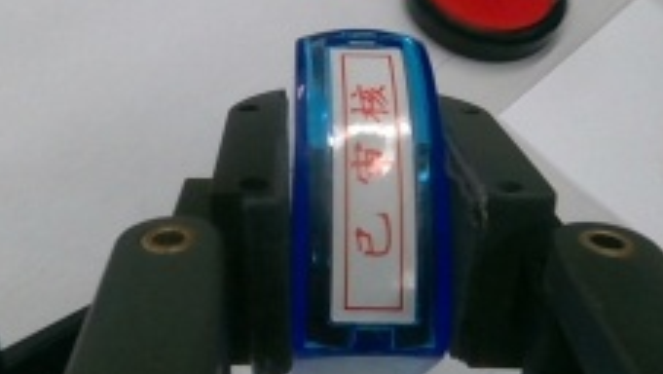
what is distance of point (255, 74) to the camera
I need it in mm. around 253 millimeters
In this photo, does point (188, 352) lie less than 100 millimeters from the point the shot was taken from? yes
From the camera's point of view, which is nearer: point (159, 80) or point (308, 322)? point (308, 322)
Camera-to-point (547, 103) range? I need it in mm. around 257 millimeters
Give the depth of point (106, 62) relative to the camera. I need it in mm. around 249 millimeters
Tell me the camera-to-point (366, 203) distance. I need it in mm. around 94 millimeters
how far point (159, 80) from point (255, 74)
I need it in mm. around 38 millimeters
